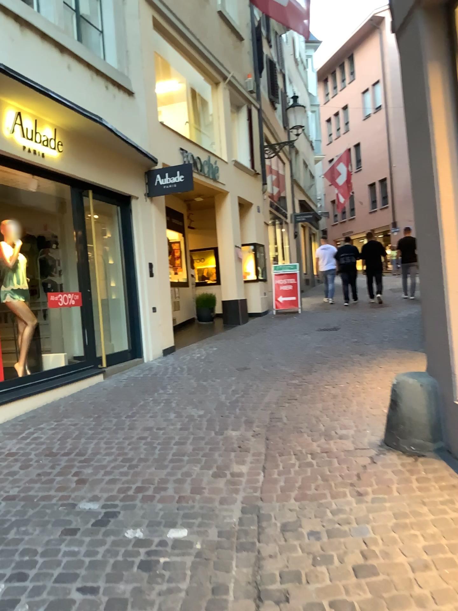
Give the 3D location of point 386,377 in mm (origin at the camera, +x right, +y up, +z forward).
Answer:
(1500, -741, 4836)

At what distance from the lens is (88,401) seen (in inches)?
191

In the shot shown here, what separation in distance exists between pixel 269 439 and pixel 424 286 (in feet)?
4.82

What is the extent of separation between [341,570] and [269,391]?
2.77 m

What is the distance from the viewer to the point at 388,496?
2600 millimetres

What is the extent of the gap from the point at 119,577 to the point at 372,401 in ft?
8.72

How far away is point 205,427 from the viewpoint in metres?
3.93

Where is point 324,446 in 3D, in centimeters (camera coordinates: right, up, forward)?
(63, -97, 335)

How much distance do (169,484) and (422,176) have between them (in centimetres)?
233

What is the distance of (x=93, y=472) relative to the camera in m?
3.20

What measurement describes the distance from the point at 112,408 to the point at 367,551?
2906 mm

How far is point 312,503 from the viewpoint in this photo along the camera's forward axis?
2621 millimetres

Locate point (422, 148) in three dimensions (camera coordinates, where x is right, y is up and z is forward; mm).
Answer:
(1133, 879, 2980)

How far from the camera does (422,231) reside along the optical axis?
3076 mm

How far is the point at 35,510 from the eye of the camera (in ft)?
8.96

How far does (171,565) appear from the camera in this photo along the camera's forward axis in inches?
85.3

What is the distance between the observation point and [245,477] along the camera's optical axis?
301 cm

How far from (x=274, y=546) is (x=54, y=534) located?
1.06 meters
